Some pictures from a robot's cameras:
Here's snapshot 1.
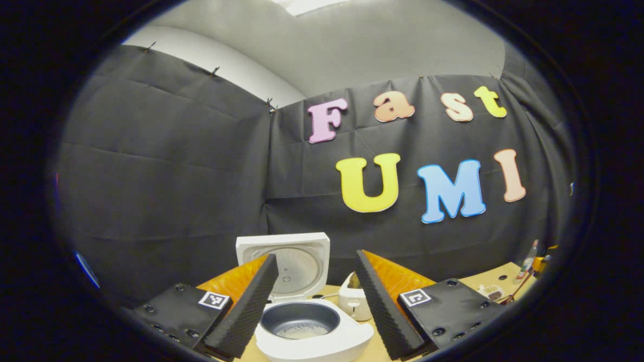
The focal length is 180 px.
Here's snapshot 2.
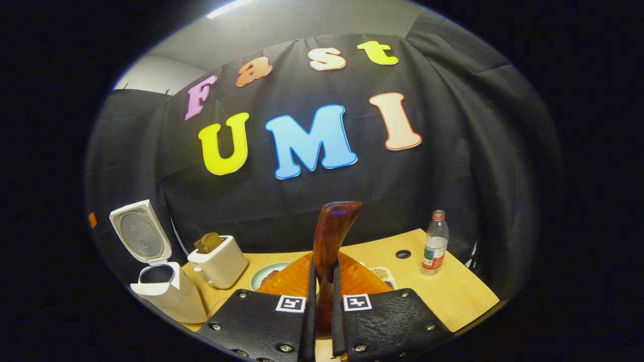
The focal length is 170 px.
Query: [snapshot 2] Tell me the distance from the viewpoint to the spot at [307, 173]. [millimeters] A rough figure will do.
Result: 664 millimetres
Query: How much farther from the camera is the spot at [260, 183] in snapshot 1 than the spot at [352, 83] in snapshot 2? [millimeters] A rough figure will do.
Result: 569 millimetres
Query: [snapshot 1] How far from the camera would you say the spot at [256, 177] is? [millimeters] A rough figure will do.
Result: 1131 millimetres
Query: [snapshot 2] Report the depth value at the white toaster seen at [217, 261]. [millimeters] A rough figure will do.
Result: 376 millimetres
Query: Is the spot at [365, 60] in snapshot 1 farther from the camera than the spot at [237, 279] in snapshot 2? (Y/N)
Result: Y
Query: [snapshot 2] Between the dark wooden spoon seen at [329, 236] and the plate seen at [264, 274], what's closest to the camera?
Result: the dark wooden spoon
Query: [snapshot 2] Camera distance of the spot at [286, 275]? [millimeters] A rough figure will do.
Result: 96 millimetres
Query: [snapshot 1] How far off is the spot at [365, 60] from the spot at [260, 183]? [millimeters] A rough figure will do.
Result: 2324 millimetres
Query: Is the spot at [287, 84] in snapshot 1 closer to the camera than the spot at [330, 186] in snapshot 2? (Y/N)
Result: N
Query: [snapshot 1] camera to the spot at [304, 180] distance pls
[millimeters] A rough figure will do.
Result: 1051 millimetres
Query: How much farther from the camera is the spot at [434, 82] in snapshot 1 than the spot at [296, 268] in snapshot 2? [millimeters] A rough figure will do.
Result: 660 millimetres
